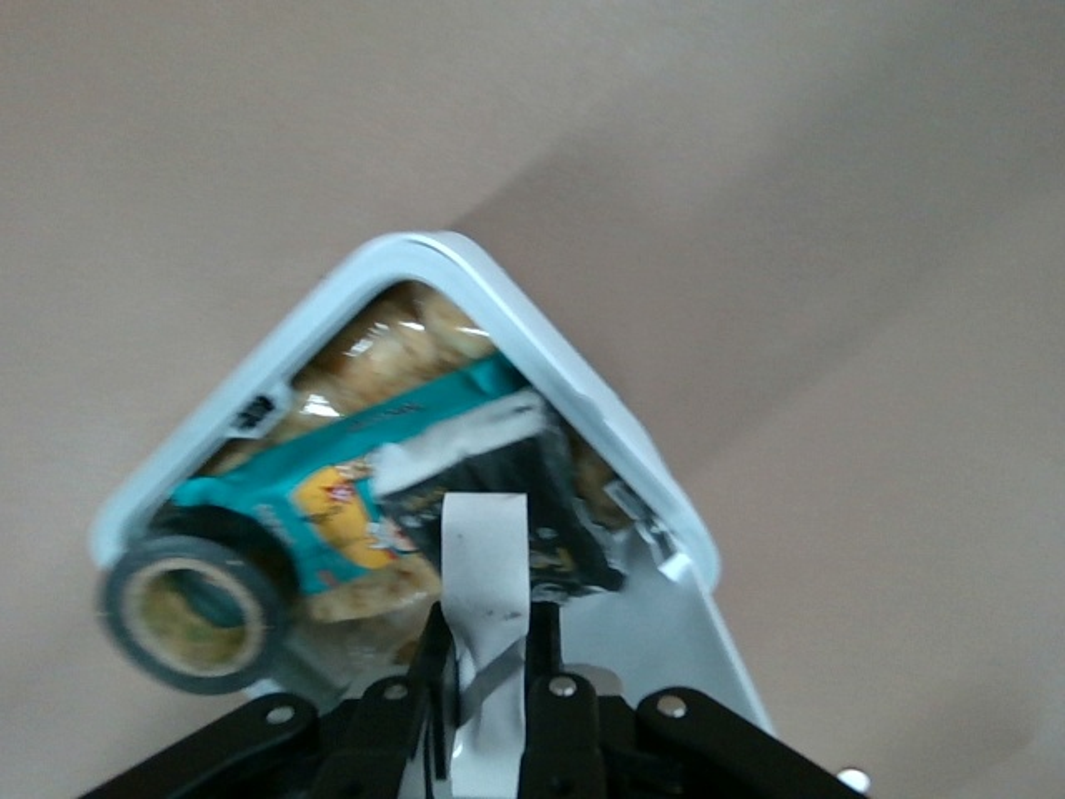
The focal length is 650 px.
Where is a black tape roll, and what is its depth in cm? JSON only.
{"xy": [197, 598], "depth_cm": 20.0}
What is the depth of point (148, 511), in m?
0.19
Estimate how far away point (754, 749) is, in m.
0.10
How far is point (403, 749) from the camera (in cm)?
9.5
